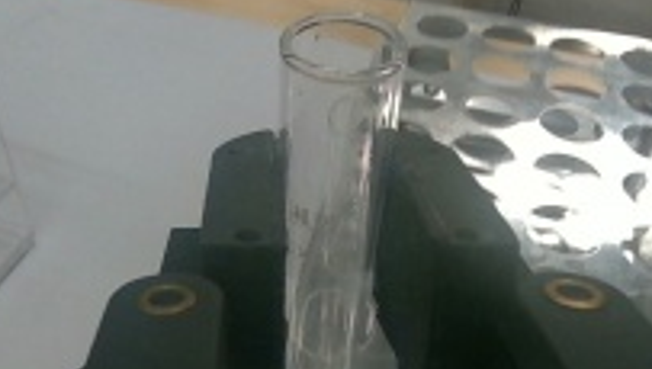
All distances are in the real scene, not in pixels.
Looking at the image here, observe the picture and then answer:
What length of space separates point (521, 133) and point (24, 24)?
0.974 ft

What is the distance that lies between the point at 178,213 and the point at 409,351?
0.206 meters

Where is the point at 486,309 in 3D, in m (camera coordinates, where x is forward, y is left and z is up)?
(0.080, -0.018, -0.014)

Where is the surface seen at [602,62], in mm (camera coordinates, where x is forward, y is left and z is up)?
(244, -93, 41)

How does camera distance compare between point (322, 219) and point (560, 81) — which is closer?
point (322, 219)

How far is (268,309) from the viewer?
0.078 m

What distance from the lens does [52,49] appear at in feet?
1.202

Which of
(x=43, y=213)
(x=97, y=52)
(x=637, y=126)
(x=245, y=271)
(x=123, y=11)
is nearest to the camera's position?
(x=245, y=271)

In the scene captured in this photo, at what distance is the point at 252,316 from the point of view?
3.08 inches

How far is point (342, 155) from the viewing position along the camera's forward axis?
0.086 m

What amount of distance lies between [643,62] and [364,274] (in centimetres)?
18.6

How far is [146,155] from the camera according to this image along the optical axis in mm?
307

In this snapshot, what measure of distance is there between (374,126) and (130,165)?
23.6 centimetres

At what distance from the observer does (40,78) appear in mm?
347

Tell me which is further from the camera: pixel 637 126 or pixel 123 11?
pixel 123 11

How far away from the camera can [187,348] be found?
0.209ft

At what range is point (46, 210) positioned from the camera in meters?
0.278

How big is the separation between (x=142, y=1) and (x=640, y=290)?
0.333 metres

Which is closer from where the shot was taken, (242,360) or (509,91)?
(242,360)

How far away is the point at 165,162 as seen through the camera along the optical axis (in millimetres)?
304

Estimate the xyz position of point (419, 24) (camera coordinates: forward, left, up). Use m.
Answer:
(0.261, -0.034, 0.059)

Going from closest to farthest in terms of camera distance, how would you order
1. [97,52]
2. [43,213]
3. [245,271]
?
1. [245,271]
2. [43,213]
3. [97,52]
